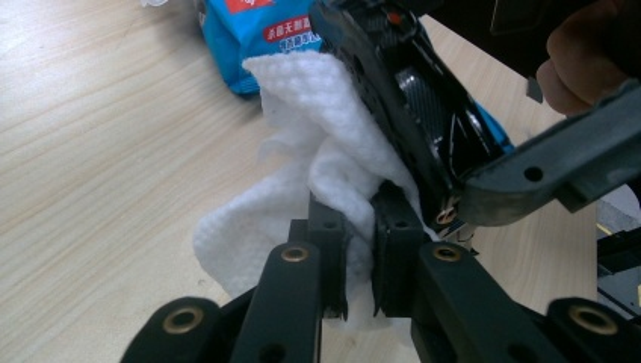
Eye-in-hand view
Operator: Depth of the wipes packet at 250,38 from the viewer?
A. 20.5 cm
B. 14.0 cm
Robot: A.
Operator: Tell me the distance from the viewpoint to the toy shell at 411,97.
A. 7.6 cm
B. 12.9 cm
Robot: A.
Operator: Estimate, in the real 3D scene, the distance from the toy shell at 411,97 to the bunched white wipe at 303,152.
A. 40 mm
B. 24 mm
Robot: A.
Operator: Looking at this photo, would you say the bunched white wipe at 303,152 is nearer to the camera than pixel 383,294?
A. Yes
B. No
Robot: B.
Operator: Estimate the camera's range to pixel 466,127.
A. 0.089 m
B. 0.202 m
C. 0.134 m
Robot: A.
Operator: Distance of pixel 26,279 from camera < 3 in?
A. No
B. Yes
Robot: A.
